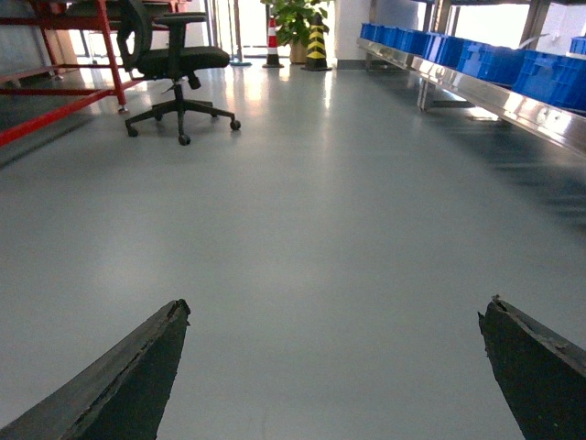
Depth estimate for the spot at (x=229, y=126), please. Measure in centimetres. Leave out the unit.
236.4
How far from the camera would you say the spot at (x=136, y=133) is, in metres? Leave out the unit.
2.180
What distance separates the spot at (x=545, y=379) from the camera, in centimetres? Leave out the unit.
7.5
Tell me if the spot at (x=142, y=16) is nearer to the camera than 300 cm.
Yes.
